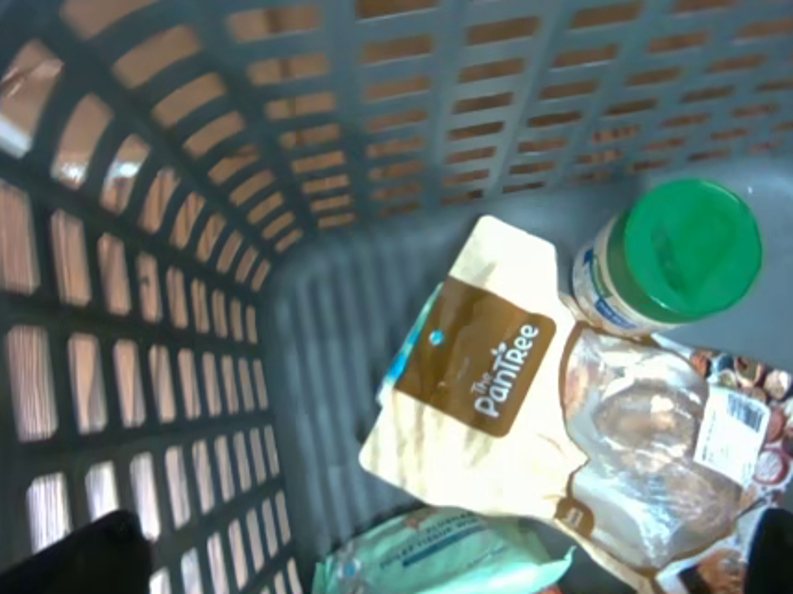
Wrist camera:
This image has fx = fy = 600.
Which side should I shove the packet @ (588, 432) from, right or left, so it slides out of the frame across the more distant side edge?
right
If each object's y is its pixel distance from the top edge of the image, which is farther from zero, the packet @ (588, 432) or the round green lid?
the packet
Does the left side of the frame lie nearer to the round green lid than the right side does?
no
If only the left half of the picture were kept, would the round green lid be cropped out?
yes
